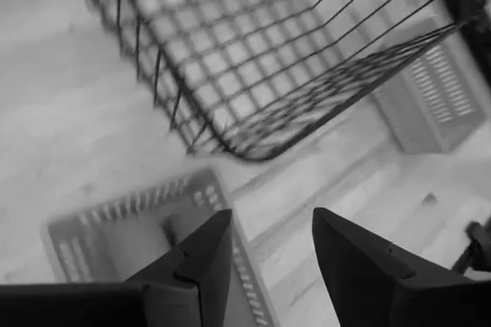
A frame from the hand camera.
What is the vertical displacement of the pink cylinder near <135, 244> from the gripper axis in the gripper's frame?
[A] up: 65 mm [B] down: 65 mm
[B] down: 65 mm
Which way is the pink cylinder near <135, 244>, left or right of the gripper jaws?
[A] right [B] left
[B] left
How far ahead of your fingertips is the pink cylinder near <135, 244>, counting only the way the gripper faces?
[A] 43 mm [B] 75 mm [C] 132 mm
[B] 75 mm
